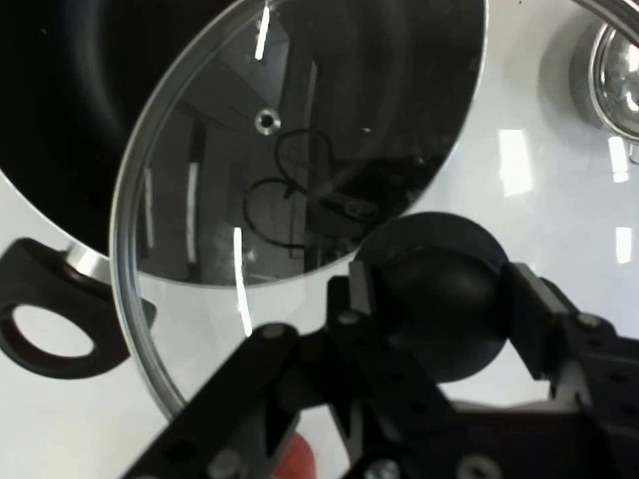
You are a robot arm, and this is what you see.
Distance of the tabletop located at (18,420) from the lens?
15.9 inches
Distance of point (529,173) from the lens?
13.9 inches
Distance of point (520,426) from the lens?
3.6 inches
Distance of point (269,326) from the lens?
4.7 inches
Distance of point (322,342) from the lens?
4.9 inches
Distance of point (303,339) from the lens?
4.9 inches
